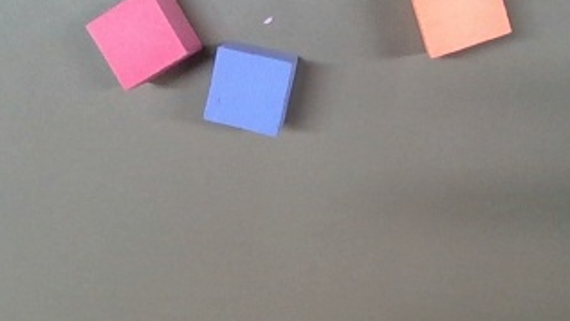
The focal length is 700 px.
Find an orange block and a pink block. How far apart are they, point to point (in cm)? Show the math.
Orange block: at (459, 2), depth ≈ 51.9 cm
Pink block: at (145, 33), depth ≈ 54.4 cm
Gap across the image ≈ 24.0 cm
Depth gap = 54.4 - 51.9 = 2.5 cm
Straight-line distance = sqrt(gap across the image^2 + depth gap^2) = sqrt(24.0^2 + 2.5^2) = 24.1 cm
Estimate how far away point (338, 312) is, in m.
0.64
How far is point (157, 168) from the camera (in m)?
0.62
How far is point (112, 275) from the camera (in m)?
0.65
